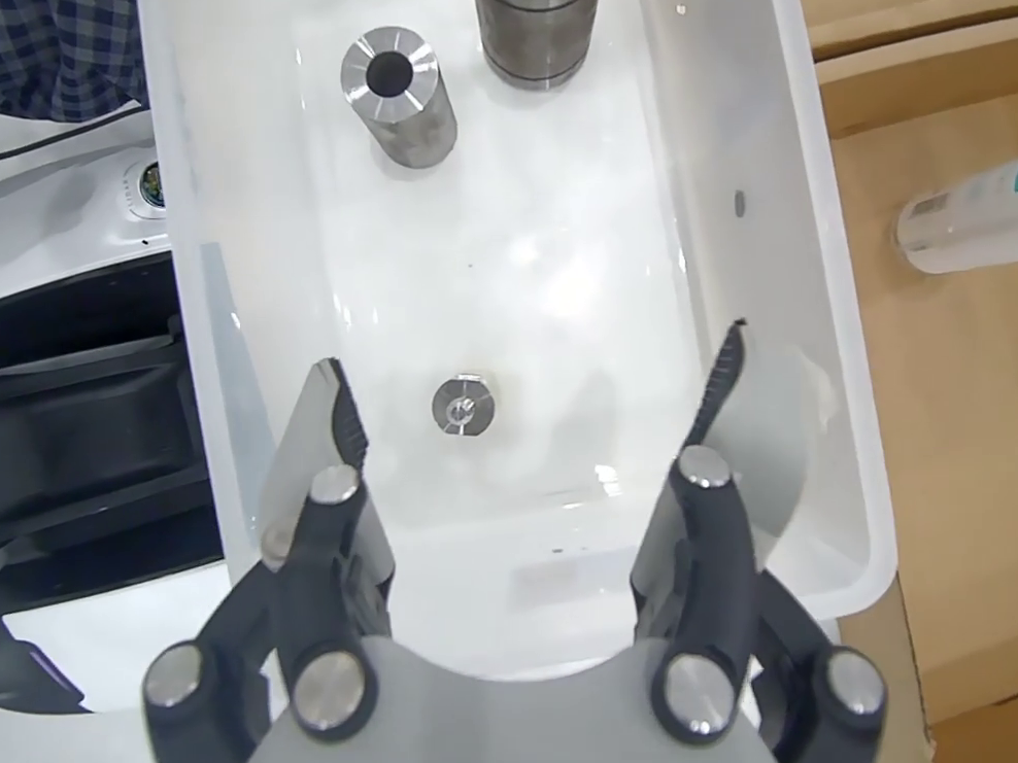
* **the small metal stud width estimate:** 2.5 cm
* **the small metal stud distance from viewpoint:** 19.6 cm
